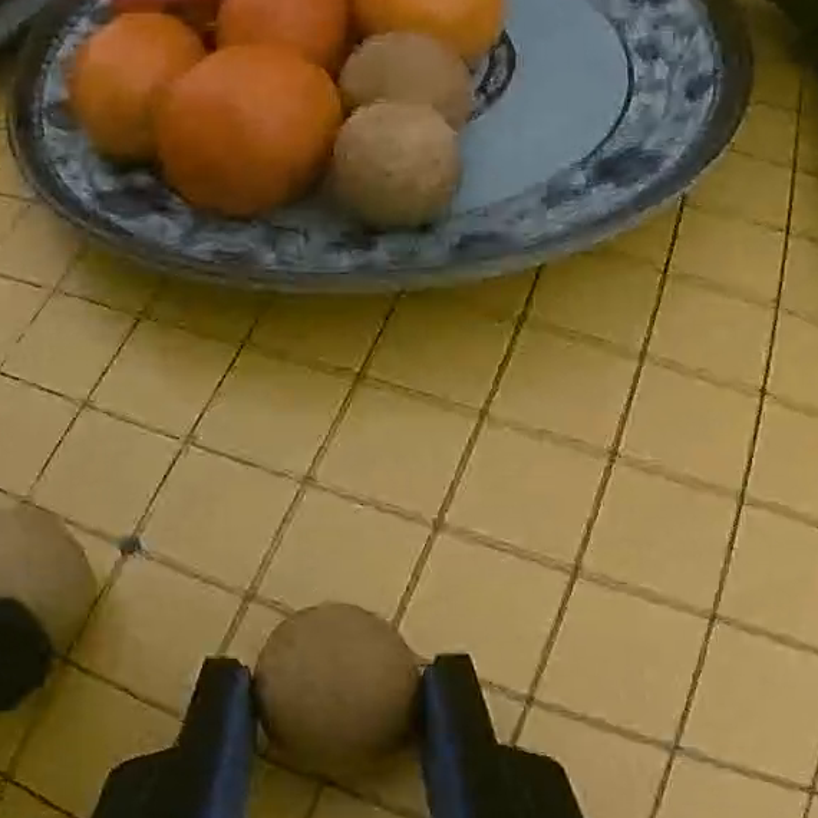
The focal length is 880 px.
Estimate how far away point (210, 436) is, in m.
0.158
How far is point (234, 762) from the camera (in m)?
0.100
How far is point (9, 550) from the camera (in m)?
0.129
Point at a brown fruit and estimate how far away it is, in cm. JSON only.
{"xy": [336, 682], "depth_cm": 11.2}
